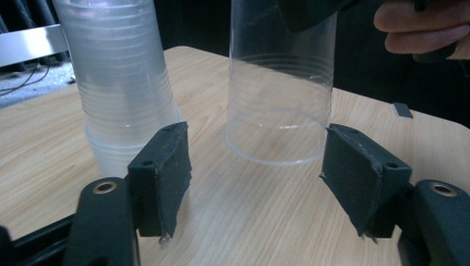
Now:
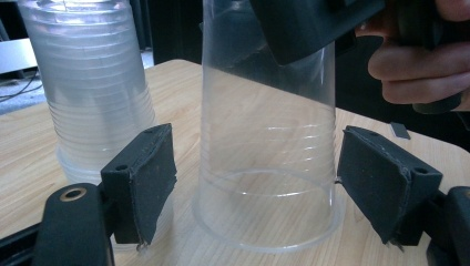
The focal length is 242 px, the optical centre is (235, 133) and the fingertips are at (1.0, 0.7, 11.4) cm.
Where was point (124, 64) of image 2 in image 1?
[147, 45]
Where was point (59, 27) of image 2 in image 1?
[90, 9]
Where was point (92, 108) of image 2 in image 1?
[117, 87]
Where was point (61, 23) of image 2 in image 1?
[92, 6]
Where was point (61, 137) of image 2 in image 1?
[89, 115]
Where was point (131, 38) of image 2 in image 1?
[152, 20]
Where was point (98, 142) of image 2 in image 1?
[122, 119]
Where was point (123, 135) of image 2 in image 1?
[145, 113]
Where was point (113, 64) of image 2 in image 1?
[137, 45]
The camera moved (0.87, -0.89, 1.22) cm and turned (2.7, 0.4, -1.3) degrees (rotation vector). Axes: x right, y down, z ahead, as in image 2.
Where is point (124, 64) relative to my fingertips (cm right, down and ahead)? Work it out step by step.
Same point in image 1: (147, 45)
Lens distortion: small
With the camera's turn undone = (147, 45) rotated by (-2.7, -0.4, 1.3) degrees = (148, 56)
Disparity in x = 148 − 124 = 24 px
Pixels from centre = 148 − 235 = -87 px
Depth = (focal length × move right − pixels from centre × move ahead) ÷ disparity = (242 × 0.87 − (-87) × 1.22) ÷ 24 = (210.54 − (-106.14)) ÷ 24 = 316.68 ÷ 24 = 13.2 cm
Right of the camera = (x − centre x) × depth ÷ focal length = (124 − 235) × 13.2 ÷ 242 = -6.1 cm
Down from the camera = (y − centre y) × depth ÷ focal length = (64 − 133) × 13.2 ÷ 242 = -3.8 cm
From the fingertips = (right, down, depth) − fingertips = (-6.1, -3.8, 13.2) − (1.0, 0.7, 11.4) = (-7.1, -4.5, 1.8) cm
Is that point where the fingertips would close? no
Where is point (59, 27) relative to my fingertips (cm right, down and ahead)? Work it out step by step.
Same point in image 1: (90, 9)
Lens distortion: small
With the camera's turn undone = (90, 9) rotated by (-2.7, -0.4, 1.3) degrees = (94, 19)
Disparity in x = 94 − 59 = 35 px
Pixels from centre = 94 − 235 = -141 px
Depth = (focal length × move right − pixels from centre × move ahead) ÷ disparity = (242 × 0.87 − (-141) × 1.22) ÷ 35 = (210.54 − (-172.02)) ÷ 35 = 382.56 ÷ 35 = 10.9 cm
Right of the camera = (x − centre x) × depth ÷ focal length = (59 − 235) × 10.9 ÷ 242 = -7.9 cm
Down from the camera = (y − centre y) × depth ÷ focal length = (27 − 133) × 10.9 ÷ 242 = -4.8 cm
From the fingertips = (right, down, depth) − fingertips = (-7.9, -4.8, 10.9) − (1.0, 0.7, 11.4) = (-8.9, -5.5, -0.5) cm
Is that point where the fingertips would close? no
